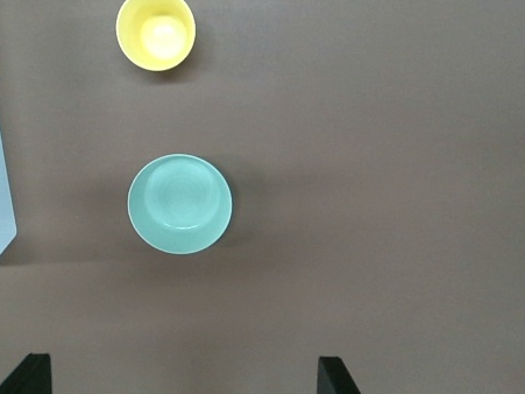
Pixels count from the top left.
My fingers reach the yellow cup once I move 5.7 cm left, 21.8 cm up and 36.4 cm forward.
